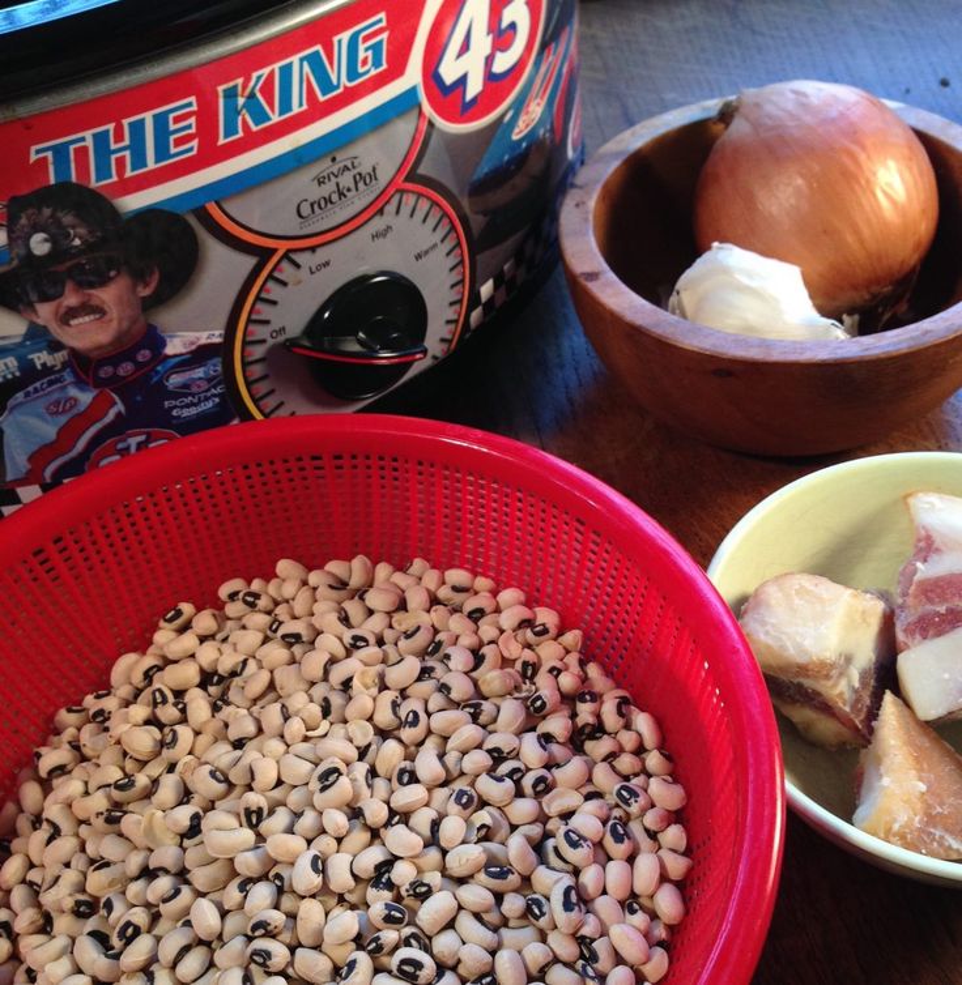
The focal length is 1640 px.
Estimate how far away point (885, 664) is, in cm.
50.9
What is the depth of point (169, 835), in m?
0.51
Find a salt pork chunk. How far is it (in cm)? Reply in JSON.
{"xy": [822, 653], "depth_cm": 49.0}
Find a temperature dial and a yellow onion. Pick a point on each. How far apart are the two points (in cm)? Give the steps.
Temperature dial: pixel (353, 310), depth ≈ 54.3 cm
Yellow onion: pixel (822, 191), depth ≈ 57.2 cm
Gap across the image ≈ 16.8 cm
Depth gap = 57.2 − 54.3 = 2.9 cm
Distance = √(gap across the image² + depth gap²) = √(16.8² + 2.9²) = 17.0 cm
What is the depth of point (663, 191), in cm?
63.9
